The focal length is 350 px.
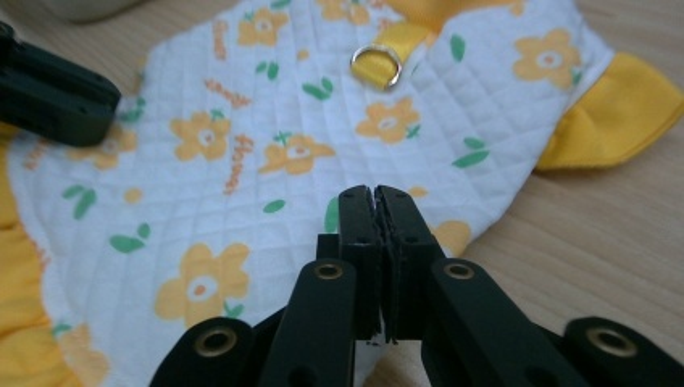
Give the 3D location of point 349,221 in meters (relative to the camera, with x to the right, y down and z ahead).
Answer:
(0.002, 0.007, 0.085)

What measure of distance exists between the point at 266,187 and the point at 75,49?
19.7 cm

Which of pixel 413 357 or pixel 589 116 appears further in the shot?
pixel 589 116

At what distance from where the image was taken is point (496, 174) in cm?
12.9

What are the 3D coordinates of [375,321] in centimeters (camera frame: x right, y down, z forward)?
(0.7, 2.8, 7.7)

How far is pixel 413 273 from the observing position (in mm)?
74

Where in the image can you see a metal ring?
(376, 63)

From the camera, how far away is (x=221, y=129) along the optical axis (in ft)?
0.511

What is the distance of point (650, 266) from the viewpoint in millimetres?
118

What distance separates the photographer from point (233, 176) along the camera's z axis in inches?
5.48

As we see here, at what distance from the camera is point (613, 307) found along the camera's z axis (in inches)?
4.39

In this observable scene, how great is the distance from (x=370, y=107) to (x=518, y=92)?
6.2cm

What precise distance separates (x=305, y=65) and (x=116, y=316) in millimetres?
130

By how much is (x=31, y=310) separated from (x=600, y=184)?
0.209 meters

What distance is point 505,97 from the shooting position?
0.455ft

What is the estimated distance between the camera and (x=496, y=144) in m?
0.134

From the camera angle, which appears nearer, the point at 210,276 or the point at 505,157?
the point at 210,276

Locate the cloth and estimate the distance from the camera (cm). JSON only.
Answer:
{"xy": [242, 162], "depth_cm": 14.3}

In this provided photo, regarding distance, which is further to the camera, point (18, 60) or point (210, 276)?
point (18, 60)
